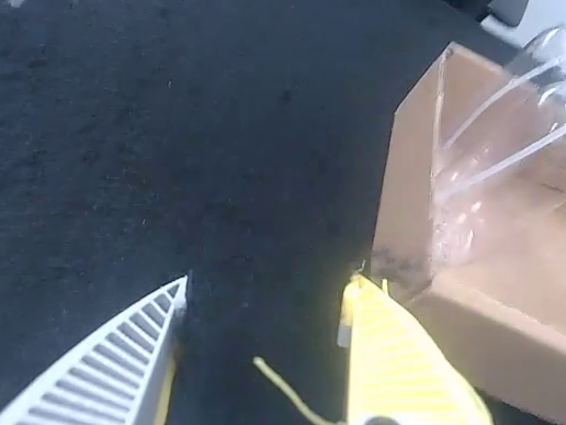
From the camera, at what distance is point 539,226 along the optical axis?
0.29 meters

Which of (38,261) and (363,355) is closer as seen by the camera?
(363,355)

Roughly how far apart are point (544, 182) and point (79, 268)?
0.854 feet

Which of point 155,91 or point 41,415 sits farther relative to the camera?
point 155,91

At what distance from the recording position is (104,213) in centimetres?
18.9

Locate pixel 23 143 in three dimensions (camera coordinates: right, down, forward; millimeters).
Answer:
(-103, -27, 190)

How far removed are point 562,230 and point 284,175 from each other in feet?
0.54

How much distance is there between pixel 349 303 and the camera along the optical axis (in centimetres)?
12.1

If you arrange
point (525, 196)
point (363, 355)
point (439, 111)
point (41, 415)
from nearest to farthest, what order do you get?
point (41, 415)
point (363, 355)
point (439, 111)
point (525, 196)

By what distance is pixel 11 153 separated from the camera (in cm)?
18.6

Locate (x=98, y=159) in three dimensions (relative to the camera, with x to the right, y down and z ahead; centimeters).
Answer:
(-7.6, -2.2, 19.9)

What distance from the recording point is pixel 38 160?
0.19 m

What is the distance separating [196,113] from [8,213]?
3.72 inches

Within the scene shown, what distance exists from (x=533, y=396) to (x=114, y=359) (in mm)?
178

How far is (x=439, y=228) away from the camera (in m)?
0.26

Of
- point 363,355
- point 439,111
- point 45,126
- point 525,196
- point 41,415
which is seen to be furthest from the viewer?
point 525,196

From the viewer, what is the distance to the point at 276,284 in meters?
0.20

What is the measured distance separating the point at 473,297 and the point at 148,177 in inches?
5.15

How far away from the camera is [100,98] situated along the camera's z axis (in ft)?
0.70

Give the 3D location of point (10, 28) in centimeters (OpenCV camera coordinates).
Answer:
(-12.2, -8.3, 21.3)

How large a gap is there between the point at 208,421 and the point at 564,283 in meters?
0.20

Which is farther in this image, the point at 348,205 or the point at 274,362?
the point at 348,205

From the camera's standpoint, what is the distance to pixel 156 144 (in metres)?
0.21
